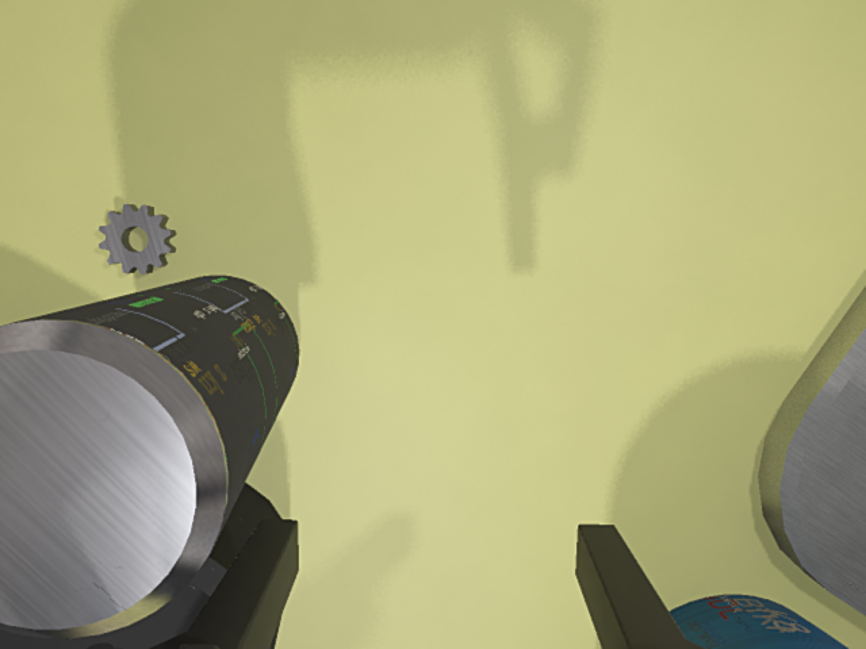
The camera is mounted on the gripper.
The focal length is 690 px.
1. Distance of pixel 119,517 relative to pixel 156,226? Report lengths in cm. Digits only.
13.8
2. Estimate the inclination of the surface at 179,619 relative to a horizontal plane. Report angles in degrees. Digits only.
0
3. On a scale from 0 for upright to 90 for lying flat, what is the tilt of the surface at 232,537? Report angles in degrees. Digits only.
0
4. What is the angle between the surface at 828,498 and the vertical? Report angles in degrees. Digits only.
90
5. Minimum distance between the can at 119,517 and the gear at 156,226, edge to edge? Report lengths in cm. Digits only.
0.8
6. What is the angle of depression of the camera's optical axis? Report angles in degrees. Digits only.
81
